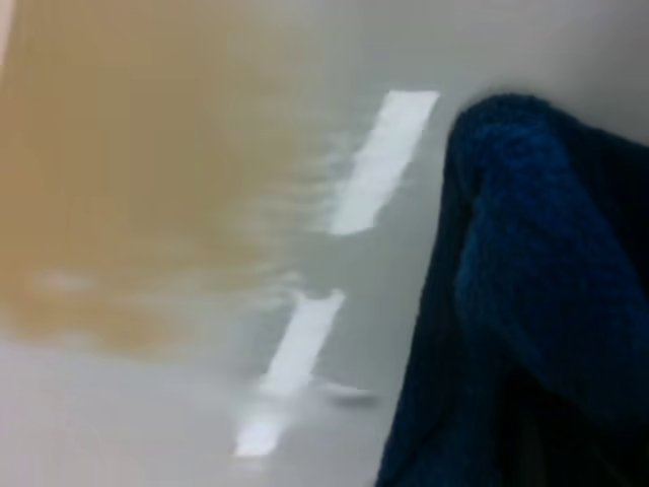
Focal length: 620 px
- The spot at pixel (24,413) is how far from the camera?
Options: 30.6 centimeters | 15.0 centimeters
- 15.0 centimeters
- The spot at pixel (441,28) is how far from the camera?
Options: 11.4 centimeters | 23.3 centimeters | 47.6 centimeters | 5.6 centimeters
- 11.4 centimeters
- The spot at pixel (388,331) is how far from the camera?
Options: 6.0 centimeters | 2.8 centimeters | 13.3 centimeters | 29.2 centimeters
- 13.3 centimeters
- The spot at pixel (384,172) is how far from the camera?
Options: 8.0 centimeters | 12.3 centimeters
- 12.3 centimeters
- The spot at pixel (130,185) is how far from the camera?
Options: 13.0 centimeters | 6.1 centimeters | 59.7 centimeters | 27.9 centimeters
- 13.0 centimeters
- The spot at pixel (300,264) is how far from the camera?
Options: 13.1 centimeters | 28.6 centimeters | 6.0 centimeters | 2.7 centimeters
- 13.1 centimeters
